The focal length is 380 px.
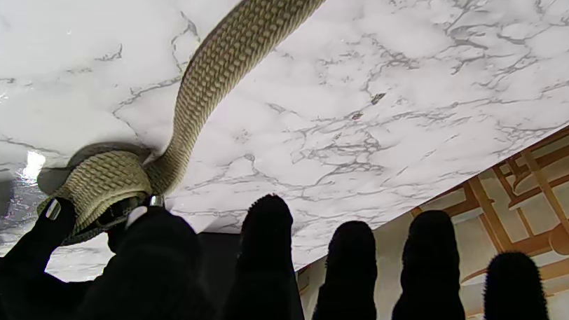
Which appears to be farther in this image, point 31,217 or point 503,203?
point 503,203

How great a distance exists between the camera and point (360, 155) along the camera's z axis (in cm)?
39.1

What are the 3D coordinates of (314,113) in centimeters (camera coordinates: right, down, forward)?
(2.4, -3.6, 30.8)

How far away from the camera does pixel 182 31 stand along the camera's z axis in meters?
0.221

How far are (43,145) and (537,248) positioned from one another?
64.5 centimetres

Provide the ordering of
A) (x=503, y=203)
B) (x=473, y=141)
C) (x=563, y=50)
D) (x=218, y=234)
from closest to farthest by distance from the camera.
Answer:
(x=563, y=50)
(x=473, y=141)
(x=218, y=234)
(x=503, y=203)

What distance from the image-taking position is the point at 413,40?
25.7 centimetres

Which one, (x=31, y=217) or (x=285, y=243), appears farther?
(x=31, y=217)

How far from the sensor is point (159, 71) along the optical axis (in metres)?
0.243

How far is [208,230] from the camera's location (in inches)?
19.39

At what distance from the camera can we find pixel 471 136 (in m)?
0.400

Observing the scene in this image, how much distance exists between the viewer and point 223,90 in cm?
24.5

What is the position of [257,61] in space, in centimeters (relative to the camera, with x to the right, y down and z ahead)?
(-1.4, -5.5, 23.2)

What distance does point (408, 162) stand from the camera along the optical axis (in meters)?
0.427

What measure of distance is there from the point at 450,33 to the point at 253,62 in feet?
0.438

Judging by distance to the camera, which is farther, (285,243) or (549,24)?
(549,24)

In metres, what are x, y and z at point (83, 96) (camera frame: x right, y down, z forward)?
(-0.118, -0.036, 0.250)

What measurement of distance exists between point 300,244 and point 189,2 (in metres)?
0.484

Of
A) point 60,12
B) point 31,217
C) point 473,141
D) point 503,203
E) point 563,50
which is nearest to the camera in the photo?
point 60,12

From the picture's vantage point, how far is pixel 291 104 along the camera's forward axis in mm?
293

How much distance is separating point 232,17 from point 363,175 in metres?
0.263

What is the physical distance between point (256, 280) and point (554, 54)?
317 millimetres

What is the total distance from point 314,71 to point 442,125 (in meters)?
0.168
